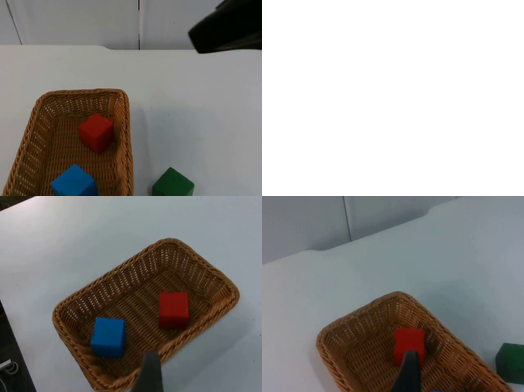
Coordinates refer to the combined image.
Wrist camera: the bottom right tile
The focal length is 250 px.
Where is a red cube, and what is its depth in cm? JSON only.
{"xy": [409, 343], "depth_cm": 41.9}
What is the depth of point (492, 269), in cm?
63.1
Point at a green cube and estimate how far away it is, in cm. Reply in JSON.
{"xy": [511, 361], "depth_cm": 40.8}
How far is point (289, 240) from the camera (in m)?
0.636
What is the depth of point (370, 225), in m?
0.743
